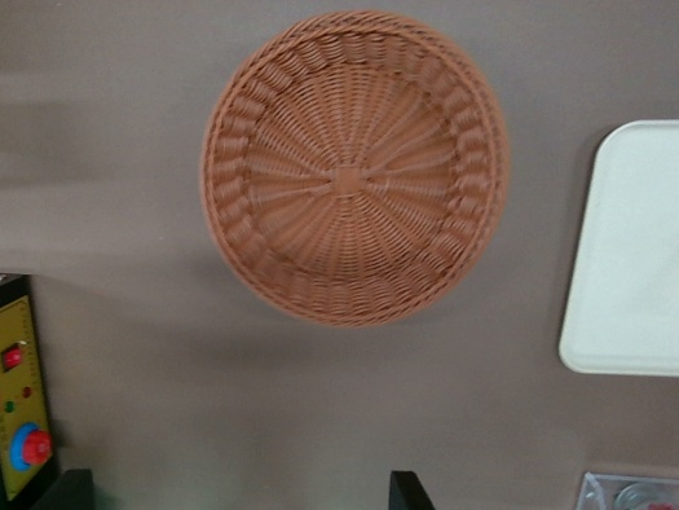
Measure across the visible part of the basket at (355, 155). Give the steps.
True size ~ 28.8 cm
Opposite edges: (202, 168), (507, 168)
Size in pixels = 507 - 202 = 305 px
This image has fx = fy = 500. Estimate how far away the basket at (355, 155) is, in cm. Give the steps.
Distance = focal length * true size / size in pixels = 500 * 28.8 / 305 = 47.2 cm
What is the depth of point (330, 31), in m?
0.441
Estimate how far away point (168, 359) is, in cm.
63.4
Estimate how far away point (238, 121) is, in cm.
49.3
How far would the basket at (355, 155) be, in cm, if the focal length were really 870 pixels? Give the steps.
Distance = focal length * true size / size in pixels = 870 * 28.8 / 305 = 82.2 cm
